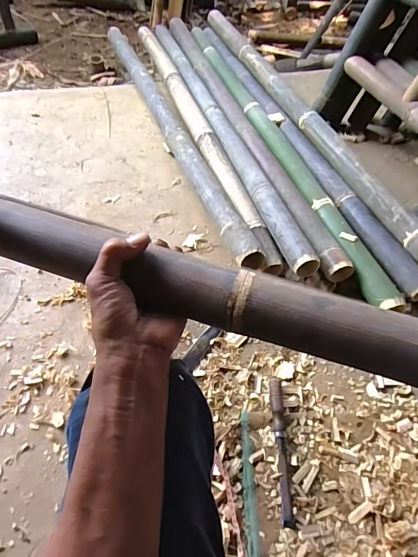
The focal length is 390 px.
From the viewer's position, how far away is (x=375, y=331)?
1.039 feet

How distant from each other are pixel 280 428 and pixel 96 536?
491 millimetres

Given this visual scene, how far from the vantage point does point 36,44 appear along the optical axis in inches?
80.66

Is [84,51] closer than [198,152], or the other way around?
[198,152]

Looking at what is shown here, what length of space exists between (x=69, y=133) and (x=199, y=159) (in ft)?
1.63

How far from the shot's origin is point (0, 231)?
37.8 cm

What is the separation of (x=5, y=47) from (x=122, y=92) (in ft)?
3.30

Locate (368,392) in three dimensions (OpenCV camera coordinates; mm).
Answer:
(322, 231, 781)

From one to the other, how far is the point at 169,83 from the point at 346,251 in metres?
0.94

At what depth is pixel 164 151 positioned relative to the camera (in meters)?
1.23

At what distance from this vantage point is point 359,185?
1009 millimetres

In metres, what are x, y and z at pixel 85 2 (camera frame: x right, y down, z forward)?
(-0.738, -1.653, 2.307)

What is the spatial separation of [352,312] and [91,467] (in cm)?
24.1

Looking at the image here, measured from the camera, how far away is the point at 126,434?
0.31 meters

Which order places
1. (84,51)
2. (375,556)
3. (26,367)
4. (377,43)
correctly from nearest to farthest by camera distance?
(375,556)
(26,367)
(377,43)
(84,51)

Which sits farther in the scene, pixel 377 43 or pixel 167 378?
pixel 377 43

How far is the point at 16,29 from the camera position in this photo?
203.3 centimetres

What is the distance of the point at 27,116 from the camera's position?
1.34 meters

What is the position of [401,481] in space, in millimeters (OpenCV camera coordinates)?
(337, 356, 676)

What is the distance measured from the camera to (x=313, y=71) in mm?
1693

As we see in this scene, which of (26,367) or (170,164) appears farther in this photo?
(170,164)

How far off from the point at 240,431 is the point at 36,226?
536 mm

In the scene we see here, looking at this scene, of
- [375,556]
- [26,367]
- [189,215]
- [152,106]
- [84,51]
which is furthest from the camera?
[84,51]
